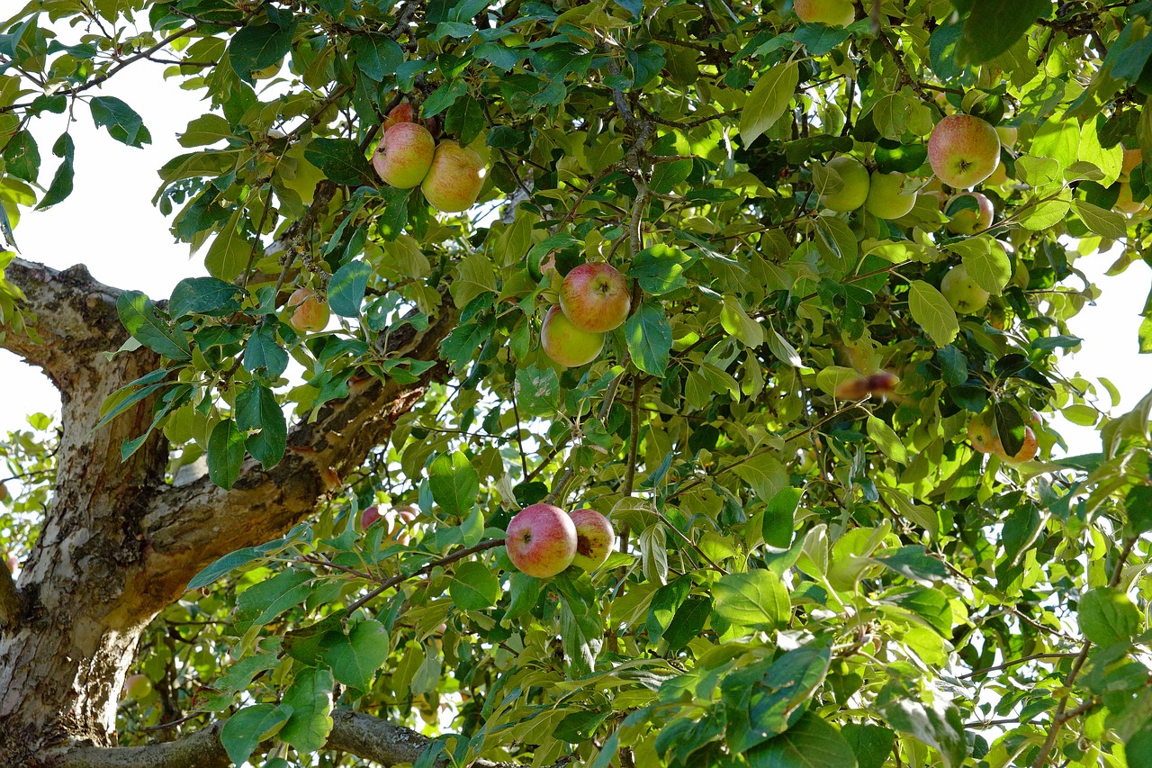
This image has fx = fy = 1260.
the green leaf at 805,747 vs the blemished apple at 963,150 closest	green leaf
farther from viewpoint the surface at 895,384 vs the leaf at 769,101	surface at 895,384
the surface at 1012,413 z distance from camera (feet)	4.7
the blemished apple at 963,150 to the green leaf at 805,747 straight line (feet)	2.4
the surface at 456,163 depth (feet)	4.4
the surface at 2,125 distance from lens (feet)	4.4
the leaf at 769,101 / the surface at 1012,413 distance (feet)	1.6
